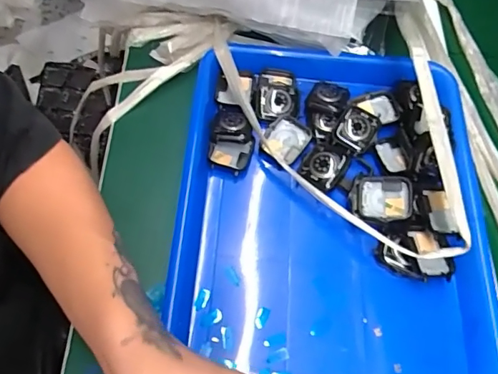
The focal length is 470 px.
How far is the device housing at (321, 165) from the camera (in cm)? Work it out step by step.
Edges: (340, 146), (312, 184)
Real size ≈ 4.2 cm
Apparent size = √((340 − 312)² + (184 − 146)²) = 47 px
Distance = focal length × real size ÷ apparent size = 470 × 4.2 ÷ 47 = 42.0 cm
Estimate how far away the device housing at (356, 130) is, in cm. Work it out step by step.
Edges: (367, 112), (344, 146)
Real size ≈ 3.8 cm
Apparent size = √((367 − 344)² + (146 − 112)²) = 41 px
Distance = focal length × real size ÷ apparent size = 470 × 3.8 ÷ 41 = 43.6 cm
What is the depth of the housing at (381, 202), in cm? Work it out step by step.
Edges: (349, 199), (413, 199)
Real size ≈ 5.5 cm
Apparent size = 413 − 349 = 64 px
Distance = focal length × real size ÷ apparent size = 470 × 5.5 ÷ 64 = 40.4 cm
